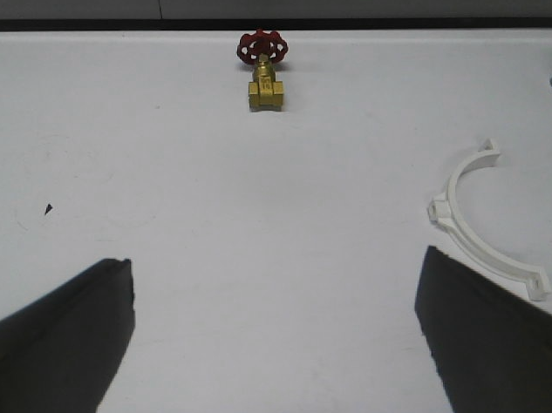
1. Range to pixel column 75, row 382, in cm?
7.9
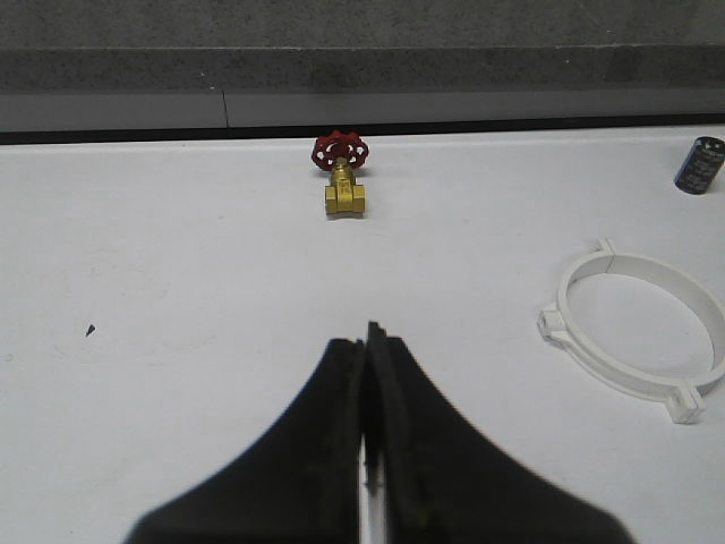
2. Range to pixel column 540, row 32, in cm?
52.4
